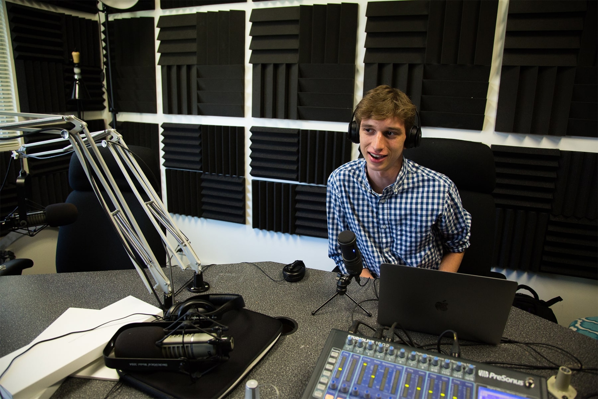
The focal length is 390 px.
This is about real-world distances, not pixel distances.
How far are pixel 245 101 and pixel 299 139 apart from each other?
0.52m

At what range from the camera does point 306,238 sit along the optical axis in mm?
2891

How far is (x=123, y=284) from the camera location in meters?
1.36

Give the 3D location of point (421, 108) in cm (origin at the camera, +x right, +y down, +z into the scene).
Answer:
(76, -57, 240)

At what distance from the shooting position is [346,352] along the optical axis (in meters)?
0.87

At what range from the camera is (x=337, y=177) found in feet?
5.46

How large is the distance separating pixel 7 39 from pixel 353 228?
104 inches

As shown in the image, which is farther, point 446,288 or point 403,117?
point 403,117

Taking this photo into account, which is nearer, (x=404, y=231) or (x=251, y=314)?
(x=251, y=314)

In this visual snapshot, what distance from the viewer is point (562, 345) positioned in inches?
40.8

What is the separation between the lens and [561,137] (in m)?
2.18

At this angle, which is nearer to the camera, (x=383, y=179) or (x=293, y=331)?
(x=293, y=331)

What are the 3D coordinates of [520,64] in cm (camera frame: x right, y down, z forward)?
(124, -76, 216)

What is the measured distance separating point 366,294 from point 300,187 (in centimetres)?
158

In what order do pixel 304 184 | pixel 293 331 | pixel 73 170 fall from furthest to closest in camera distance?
1. pixel 304 184
2. pixel 73 170
3. pixel 293 331

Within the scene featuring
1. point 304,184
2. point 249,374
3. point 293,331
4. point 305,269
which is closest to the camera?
point 249,374

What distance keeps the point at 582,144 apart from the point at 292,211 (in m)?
1.81

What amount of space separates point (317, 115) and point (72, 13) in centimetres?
211

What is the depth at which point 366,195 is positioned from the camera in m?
1.60

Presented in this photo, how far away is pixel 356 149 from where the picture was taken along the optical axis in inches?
103

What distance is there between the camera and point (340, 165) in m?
2.67

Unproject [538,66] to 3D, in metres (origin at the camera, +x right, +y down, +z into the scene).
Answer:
(1.33, -0.74, 2.15)

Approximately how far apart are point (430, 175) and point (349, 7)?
1458 millimetres
